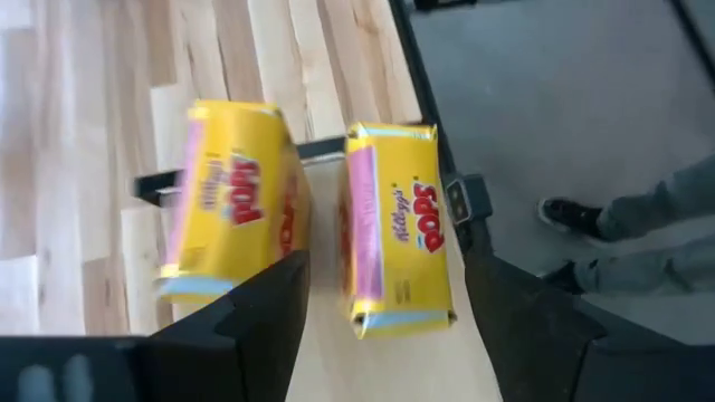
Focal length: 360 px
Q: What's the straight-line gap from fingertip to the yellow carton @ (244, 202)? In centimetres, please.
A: Close to 5.8 centimetres.
